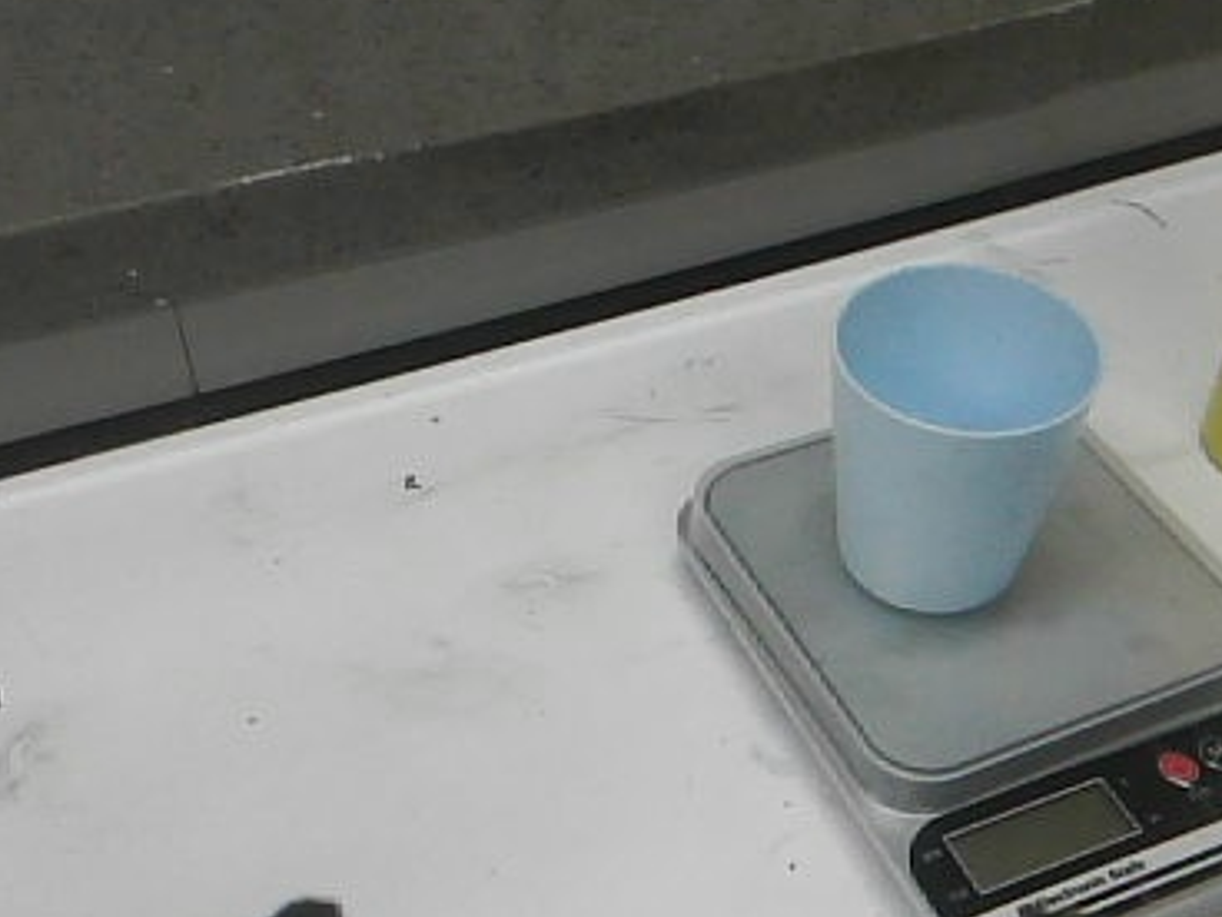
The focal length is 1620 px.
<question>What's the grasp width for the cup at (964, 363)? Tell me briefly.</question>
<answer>Approximately 6.7 cm.</answer>
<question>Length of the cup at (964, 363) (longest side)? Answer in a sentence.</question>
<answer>It's about 9.9 cm long.</answer>
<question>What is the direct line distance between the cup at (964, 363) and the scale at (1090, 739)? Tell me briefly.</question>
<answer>About 11.6 cm apart.</answer>
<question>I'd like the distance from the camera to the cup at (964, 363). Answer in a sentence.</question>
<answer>The cup at (964, 363) sits about 48.0 cm away.</answer>
